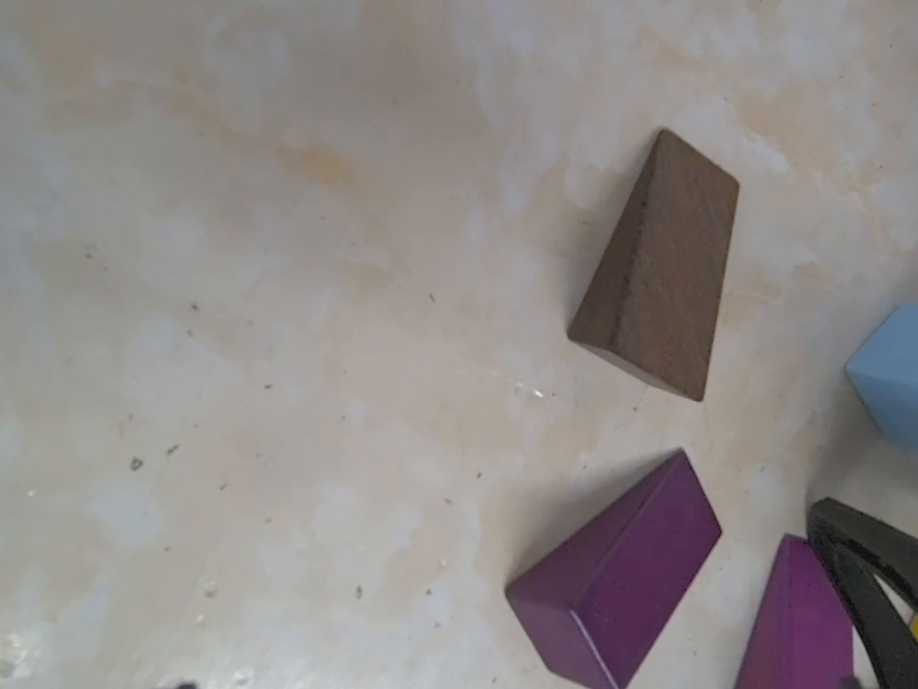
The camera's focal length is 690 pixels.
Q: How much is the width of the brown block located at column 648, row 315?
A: 1.2 in
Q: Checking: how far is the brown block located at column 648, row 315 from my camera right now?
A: 6.7 in
